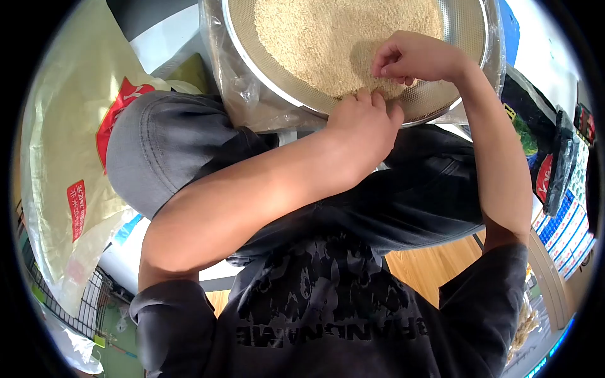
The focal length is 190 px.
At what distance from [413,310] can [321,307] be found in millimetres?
105

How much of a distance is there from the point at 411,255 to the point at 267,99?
3.064ft

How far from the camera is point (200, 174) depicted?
17.9 centimetres

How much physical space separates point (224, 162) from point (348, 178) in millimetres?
137

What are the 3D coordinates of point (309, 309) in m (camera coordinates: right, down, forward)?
(0.003, 0.138, 0.192)

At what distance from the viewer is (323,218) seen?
0.348 metres

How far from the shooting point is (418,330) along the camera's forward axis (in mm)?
127

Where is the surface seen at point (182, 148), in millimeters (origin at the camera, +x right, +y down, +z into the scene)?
(-121, -40, 159)

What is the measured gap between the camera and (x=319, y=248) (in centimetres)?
24.6

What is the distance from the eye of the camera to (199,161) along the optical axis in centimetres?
17.5

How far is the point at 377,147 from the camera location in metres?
0.189

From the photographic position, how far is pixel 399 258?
33.17 inches

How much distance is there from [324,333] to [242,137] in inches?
9.47

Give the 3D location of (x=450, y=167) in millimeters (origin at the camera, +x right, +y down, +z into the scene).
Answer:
(219, -34, 231)

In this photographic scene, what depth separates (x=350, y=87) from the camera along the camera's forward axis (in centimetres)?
26.8

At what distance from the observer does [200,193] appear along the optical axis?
153mm
